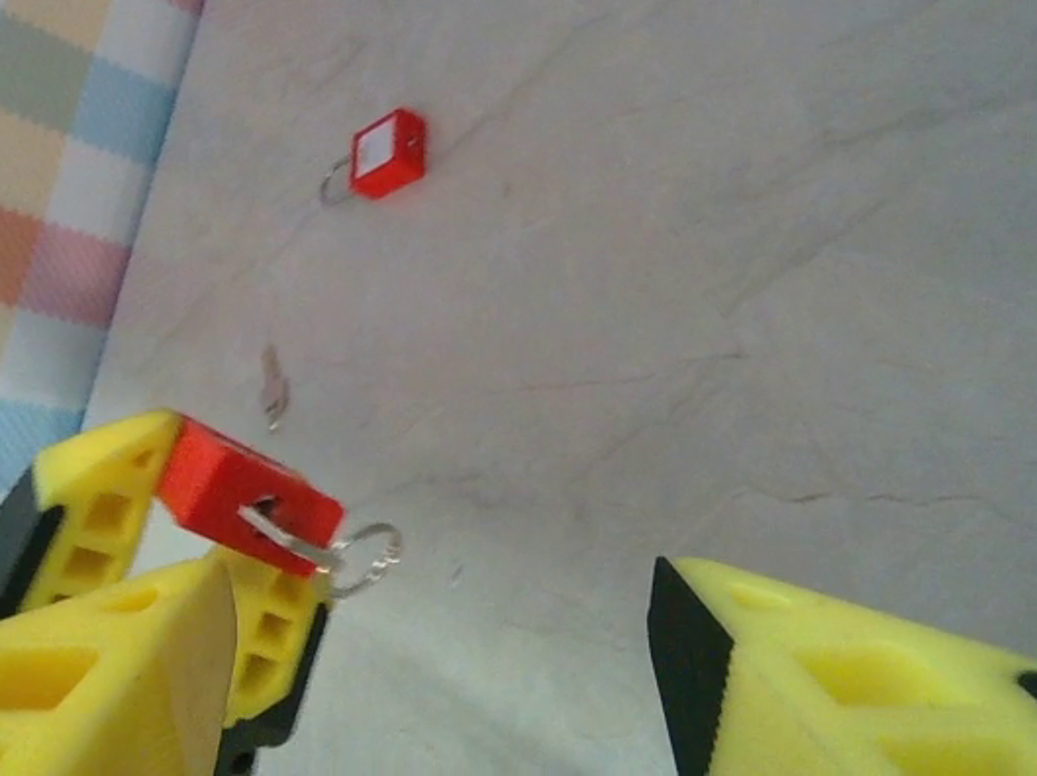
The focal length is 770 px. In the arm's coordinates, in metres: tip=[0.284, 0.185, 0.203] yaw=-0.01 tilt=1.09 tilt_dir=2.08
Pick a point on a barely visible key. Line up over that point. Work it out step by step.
Barely visible key: pixel (275, 394)
Going straight down, the gripper lands at: (910, 624)
Error right in the picture ≈ -0.331 m
Error up in the picture ≈ 0.146 m
Picture right, in the arm's axes = (cos(yaw), sin(yaw)) = (cos(-0.01), sin(-0.01)) = (1.000, -0.010)
Picture up, in the arm's axes = (-sin(yaw), cos(yaw)) = (0.010, 1.000)
Move = error right × picture right + error up × picture up = -0.331 × (1.000, -0.010) + 0.146 × (0.010, 1.000) = (-0.330, 0.149) m
Goal = tip + move = (0.284, 0.185) + (-0.330, 0.149) = (-0.046, 0.334) m
Length of the move = √((-0.330)² + 0.149²) = 0.362 m
Lined up before moving (within 0.02 m)? 0.362 ≥ 0.02, so no
